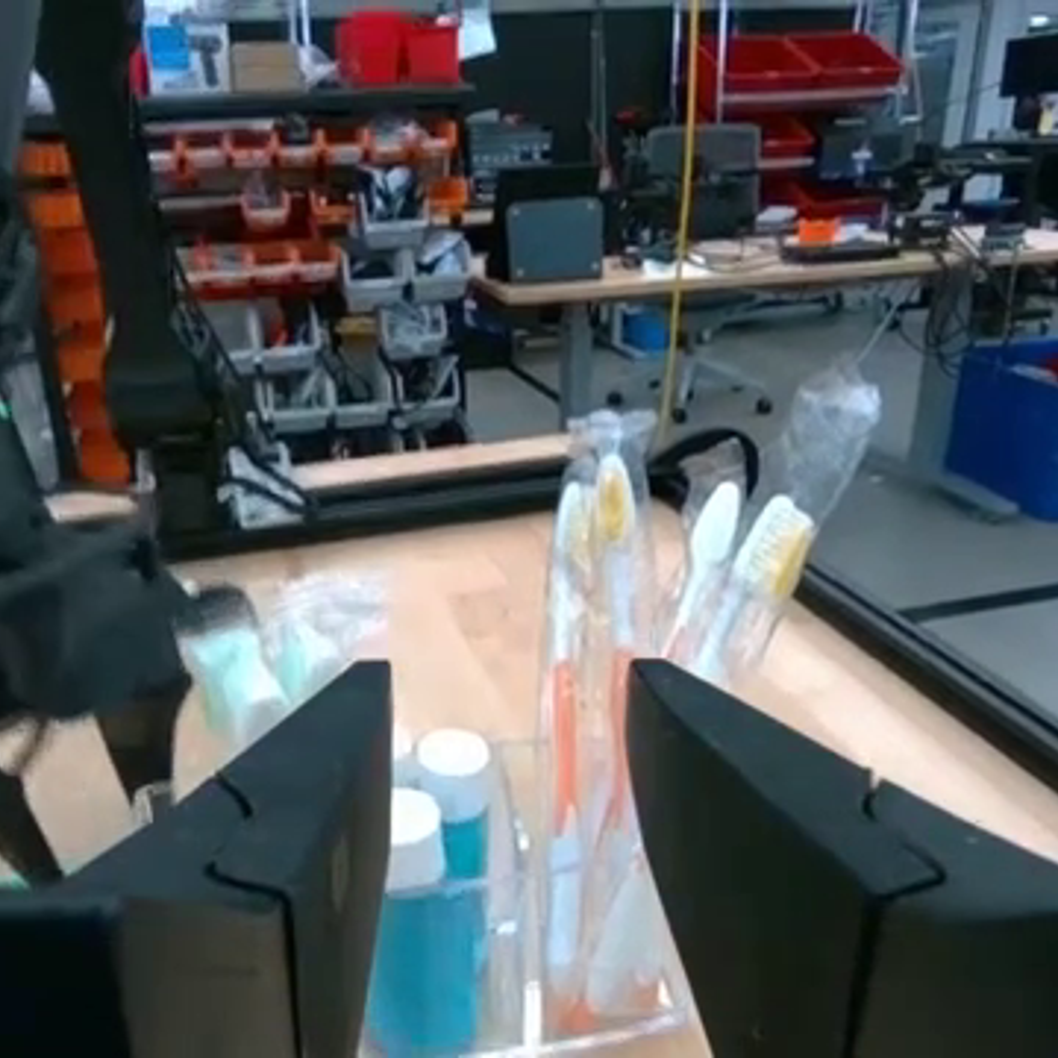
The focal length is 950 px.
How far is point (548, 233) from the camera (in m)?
2.31
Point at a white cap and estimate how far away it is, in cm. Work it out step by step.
Location: (415, 868)
Opposite edges: (414, 887), (421, 790)
Apparent span = sqrt((421 - 414)^2 + (887 - 790)^2) = 97 px
True span ≈ 2.7 cm
Distance from the camera = focal length * true span / apparent span = 950 * 2.7 / 97 = 26.4 cm
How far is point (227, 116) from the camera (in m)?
2.15
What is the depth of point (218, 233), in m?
2.29
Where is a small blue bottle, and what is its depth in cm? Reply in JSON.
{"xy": [421, 997], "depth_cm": 29.7}
